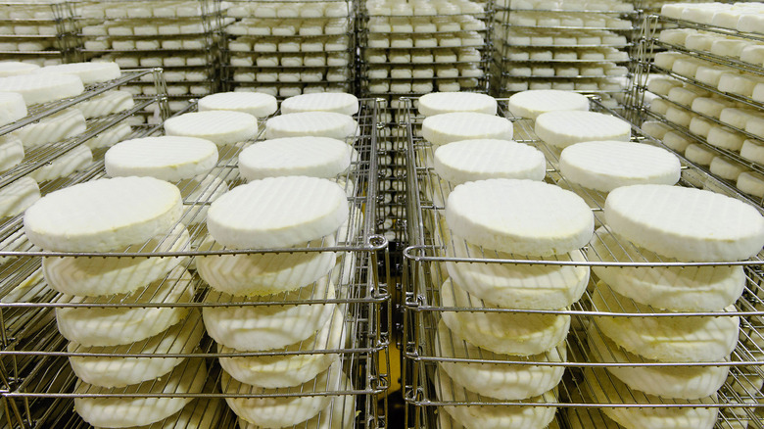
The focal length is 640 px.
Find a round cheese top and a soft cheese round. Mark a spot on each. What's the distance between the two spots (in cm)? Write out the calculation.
Round cheese top: at (520, 216), depth: about 58.0 cm
Soft cheese round: at (104, 214), depth: about 58.1 cm
Offset in the image plane: about 37.5 cm
Depth offset = 58.1 - 58.0 = 0.1 cm
Straight-line distance = sqrt(offset in the image plane^2 + depth offset^2) = sqrt(37.5^2 + 0.1^2) = 37.5 cm
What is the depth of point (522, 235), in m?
0.553
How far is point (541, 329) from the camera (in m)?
0.579
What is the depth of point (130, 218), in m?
0.574
